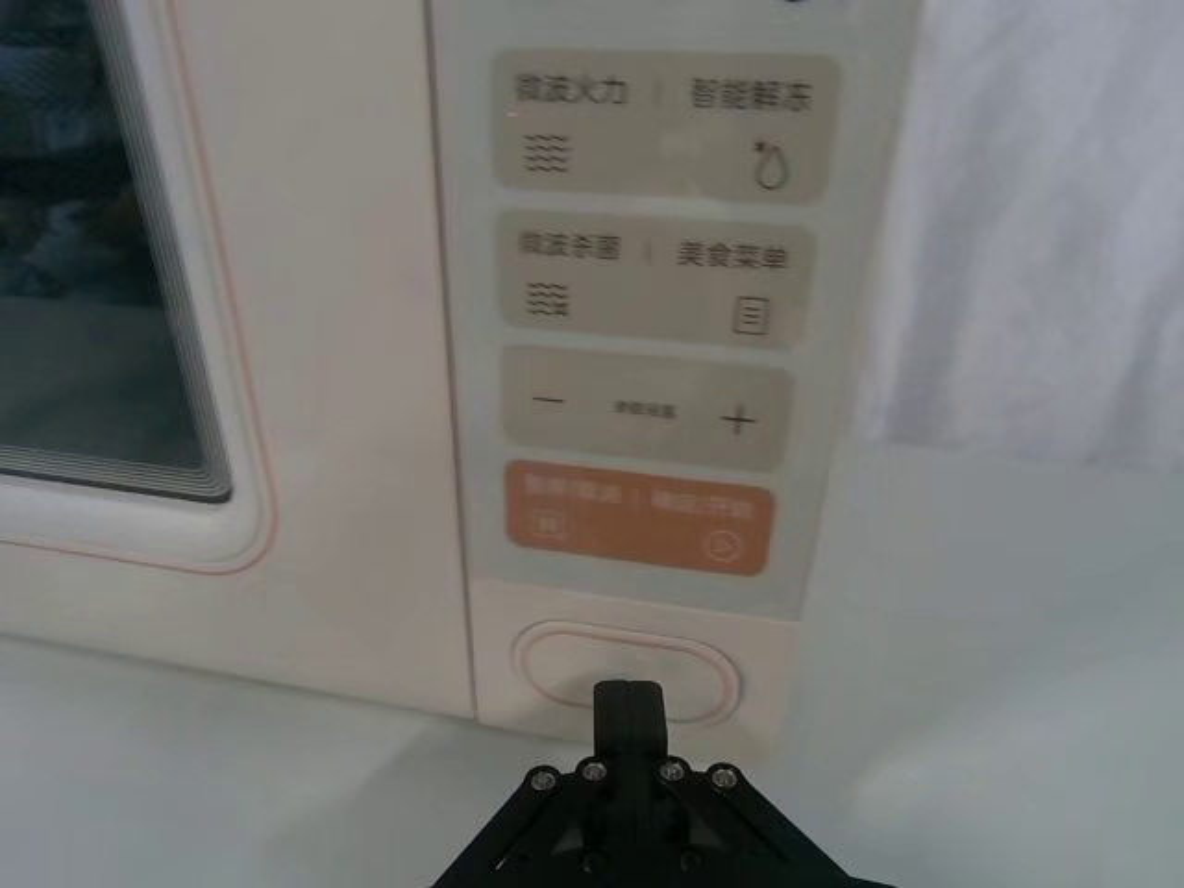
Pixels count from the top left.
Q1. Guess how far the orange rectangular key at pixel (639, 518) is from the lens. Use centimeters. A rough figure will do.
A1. 16

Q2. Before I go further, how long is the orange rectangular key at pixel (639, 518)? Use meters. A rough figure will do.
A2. 0.06

